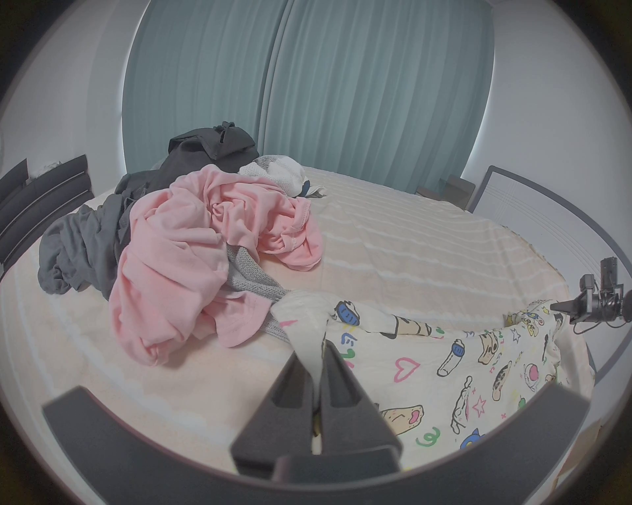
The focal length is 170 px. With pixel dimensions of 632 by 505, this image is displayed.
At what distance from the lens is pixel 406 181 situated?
4.174ft

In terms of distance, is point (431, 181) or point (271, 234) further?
point (431, 181)

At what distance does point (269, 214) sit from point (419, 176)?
158.6 centimetres

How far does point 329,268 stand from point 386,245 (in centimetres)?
16.6

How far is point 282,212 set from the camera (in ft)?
0.762

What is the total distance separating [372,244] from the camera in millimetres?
336

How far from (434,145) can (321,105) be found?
972mm

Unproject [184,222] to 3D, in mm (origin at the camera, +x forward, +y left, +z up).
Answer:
(115, 105, 24)

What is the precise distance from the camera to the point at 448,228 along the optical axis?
0.578 metres

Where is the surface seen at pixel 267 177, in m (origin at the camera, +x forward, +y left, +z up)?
(0.234, 0.071, 0.111)

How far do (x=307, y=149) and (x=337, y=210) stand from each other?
3.229 feet

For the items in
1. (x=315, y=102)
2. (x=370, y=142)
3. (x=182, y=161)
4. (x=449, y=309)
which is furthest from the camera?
(x=370, y=142)

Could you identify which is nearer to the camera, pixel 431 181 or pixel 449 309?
pixel 449 309

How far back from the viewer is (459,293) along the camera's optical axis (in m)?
0.260

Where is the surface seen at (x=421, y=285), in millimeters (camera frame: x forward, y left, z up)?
(258, -179, -57)

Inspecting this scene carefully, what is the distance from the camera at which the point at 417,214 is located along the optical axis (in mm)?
631

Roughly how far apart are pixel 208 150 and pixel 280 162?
0.464 ft

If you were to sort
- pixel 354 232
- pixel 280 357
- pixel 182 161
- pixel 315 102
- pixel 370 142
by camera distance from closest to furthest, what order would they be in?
pixel 280 357, pixel 182 161, pixel 354 232, pixel 315 102, pixel 370 142

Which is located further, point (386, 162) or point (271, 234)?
point (386, 162)

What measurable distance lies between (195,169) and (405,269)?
360mm

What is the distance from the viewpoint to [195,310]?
99 millimetres

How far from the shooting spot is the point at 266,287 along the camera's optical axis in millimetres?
157

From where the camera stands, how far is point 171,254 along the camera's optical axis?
94 millimetres
